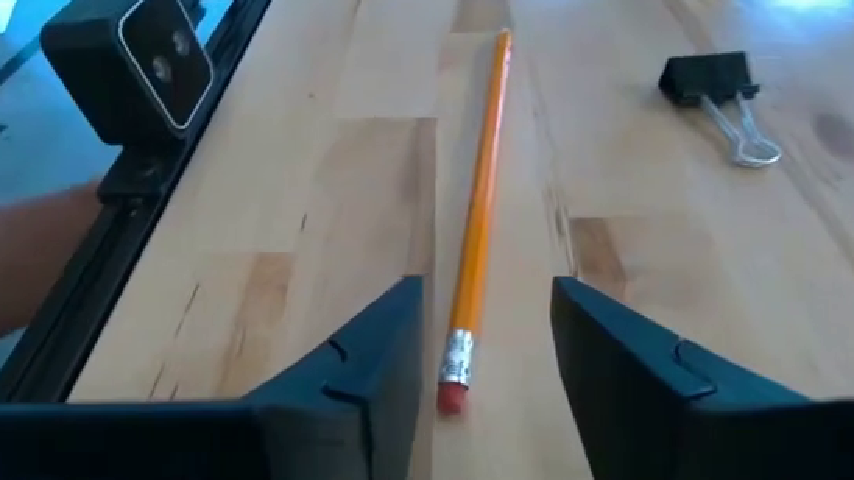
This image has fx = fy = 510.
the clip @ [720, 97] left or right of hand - right
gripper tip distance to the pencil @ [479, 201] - 64 millimeters
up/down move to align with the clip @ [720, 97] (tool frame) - 27 millimeters up
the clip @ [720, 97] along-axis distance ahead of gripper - 111 millimeters
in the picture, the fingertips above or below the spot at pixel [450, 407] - above
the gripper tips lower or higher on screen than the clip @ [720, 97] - lower
